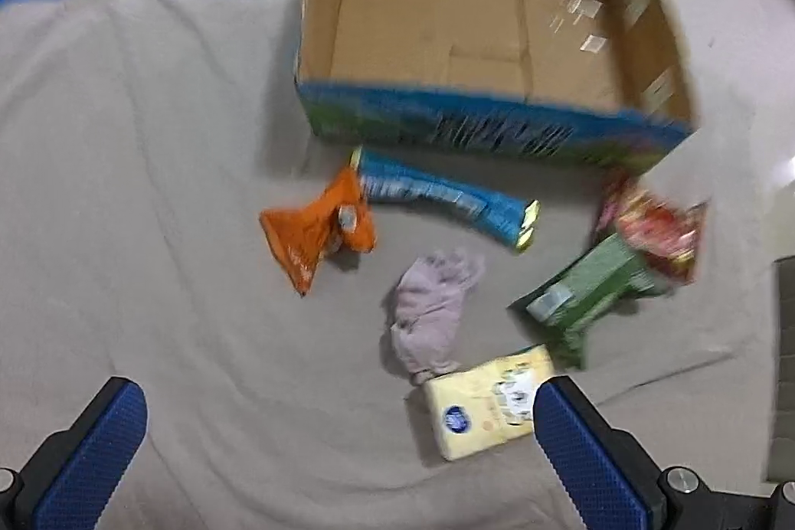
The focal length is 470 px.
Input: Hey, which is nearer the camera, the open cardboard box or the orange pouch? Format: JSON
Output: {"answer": "orange pouch"}
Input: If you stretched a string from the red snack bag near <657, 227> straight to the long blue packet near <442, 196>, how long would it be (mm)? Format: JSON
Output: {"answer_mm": 204}
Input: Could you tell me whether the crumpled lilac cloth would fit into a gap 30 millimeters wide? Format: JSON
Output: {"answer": false}
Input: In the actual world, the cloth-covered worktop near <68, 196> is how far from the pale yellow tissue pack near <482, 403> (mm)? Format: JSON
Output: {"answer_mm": 435}
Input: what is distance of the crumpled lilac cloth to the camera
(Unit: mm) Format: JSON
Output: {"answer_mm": 347}
